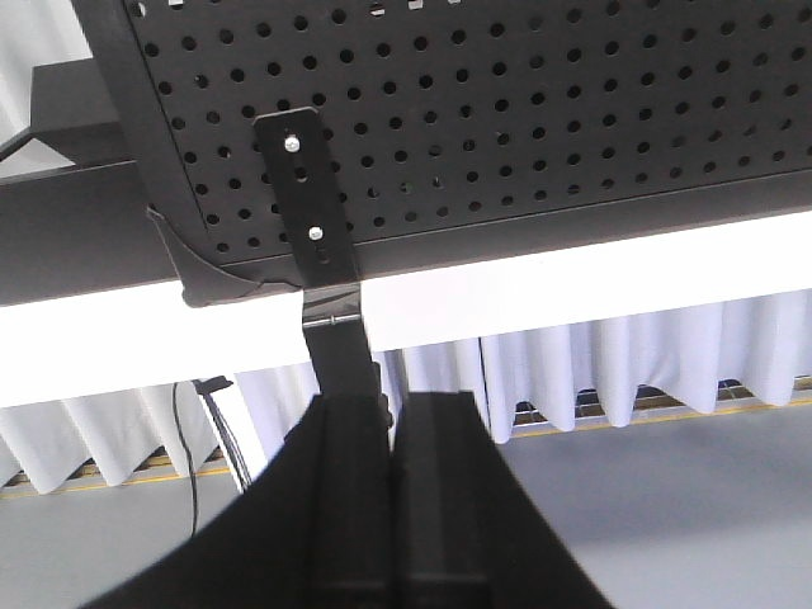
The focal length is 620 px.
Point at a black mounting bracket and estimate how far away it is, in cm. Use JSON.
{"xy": [292, 142], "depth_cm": 28.8}
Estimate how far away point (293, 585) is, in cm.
6.4
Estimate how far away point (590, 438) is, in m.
1.303
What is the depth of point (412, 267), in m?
0.332
